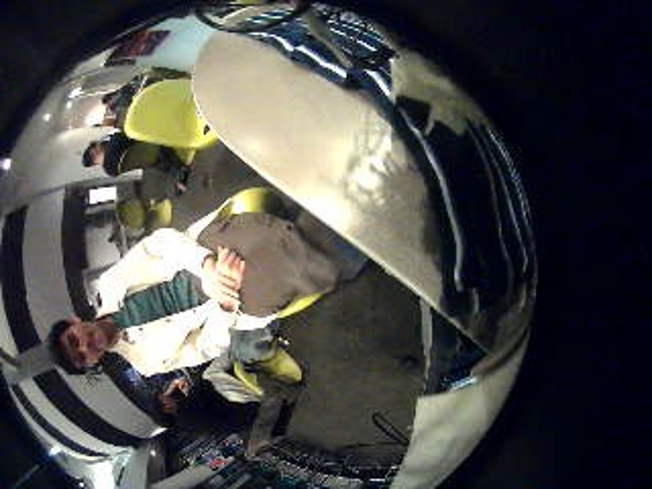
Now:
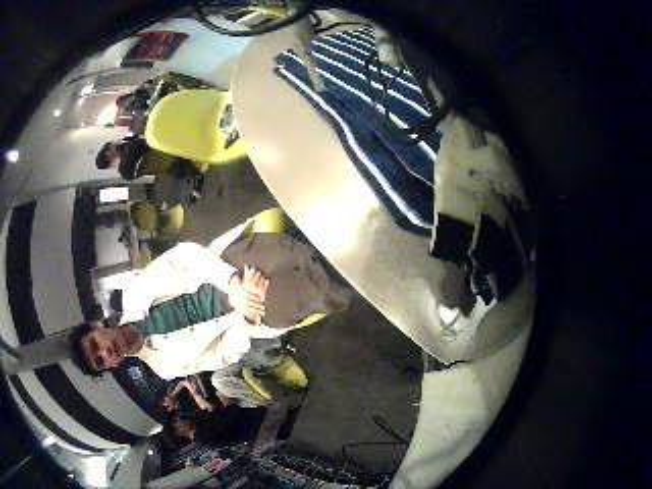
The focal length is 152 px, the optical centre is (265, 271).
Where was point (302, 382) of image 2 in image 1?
[297, 376]
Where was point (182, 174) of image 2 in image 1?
[167, 167]
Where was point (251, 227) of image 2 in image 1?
[230, 208]
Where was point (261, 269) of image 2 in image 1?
[237, 250]
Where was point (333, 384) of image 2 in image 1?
[329, 376]
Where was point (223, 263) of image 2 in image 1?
[198, 247]
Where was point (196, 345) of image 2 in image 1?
[174, 337]
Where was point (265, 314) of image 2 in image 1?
[242, 300]
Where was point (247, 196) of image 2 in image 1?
[232, 184]
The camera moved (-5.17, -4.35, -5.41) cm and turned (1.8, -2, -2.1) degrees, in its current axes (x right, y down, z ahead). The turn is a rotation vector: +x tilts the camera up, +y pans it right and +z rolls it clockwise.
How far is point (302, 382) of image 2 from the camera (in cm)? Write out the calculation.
Match in image 1: (297, 376)
Lens distortion: too large to triangulate
Depth by eye ≈ 120.1 cm
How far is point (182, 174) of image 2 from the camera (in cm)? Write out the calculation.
Match in image 1: (167, 167)
Lens distortion: too large to triangulate
Depth by eye ≈ 168.0 cm
